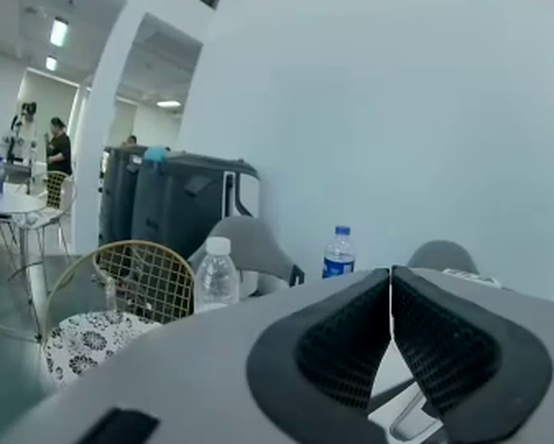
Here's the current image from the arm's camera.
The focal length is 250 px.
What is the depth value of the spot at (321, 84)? 1424 millimetres
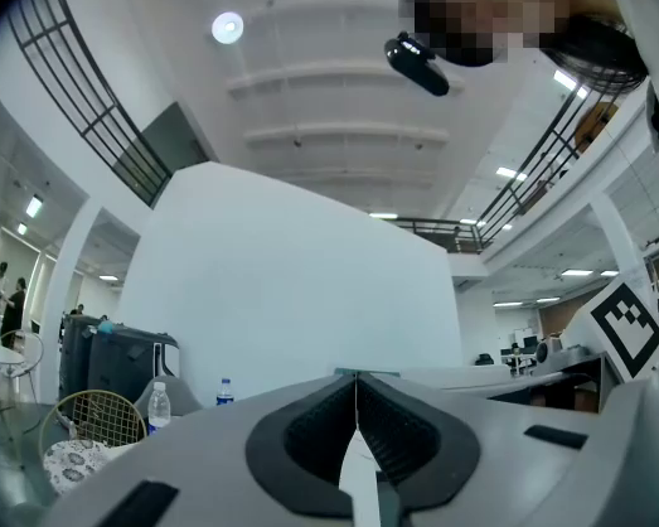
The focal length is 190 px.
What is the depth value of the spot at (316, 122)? 4021 millimetres
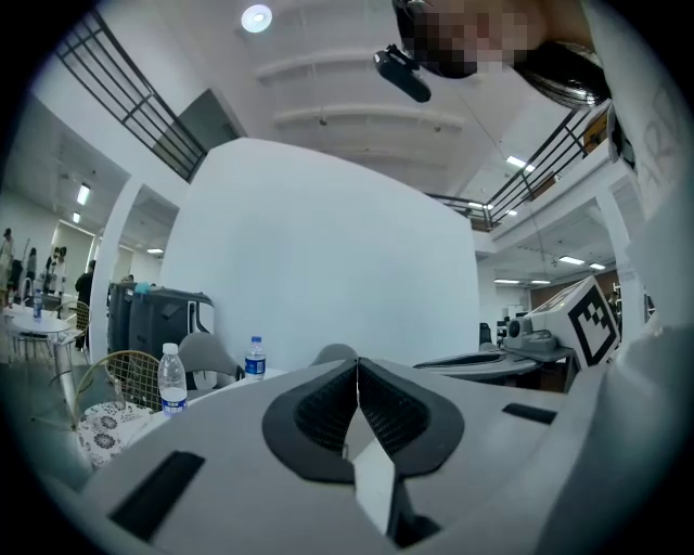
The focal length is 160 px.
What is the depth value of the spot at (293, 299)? 1311 millimetres
